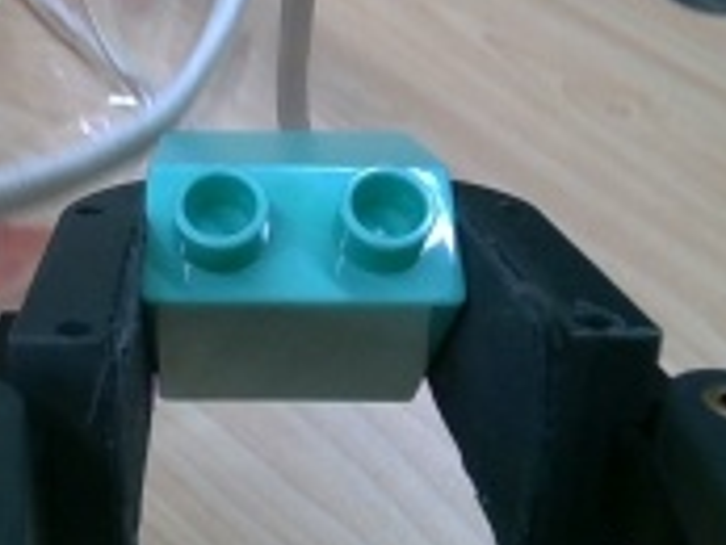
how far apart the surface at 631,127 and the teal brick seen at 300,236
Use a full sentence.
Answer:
The surface at 631,127 and the teal brick seen at 300,236 sit about 30.6 cm from each other.
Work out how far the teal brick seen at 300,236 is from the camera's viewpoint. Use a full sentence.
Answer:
The scene depth at the teal brick seen at 300,236 is 9.0 cm.
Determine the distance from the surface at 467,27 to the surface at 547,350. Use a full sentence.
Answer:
A string stretched from the surface at 467,27 to the surface at 547,350 would measure 33.6 cm.
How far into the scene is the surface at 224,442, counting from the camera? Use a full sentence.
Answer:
From where the picture was taken, the surface at 224,442 is about 28.2 cm away.
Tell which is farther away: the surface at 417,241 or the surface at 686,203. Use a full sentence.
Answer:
Of the two, the surface at 417,241 and the surface at 686,203, the farther is the surface at 686,203.
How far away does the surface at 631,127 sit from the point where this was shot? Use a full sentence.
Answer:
The camera is separated from the surface at 631,127 by 37.1 cm.
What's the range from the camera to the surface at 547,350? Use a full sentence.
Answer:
From the viewpoint of this photo, the surface at 547,350 is 7.5 cm away.
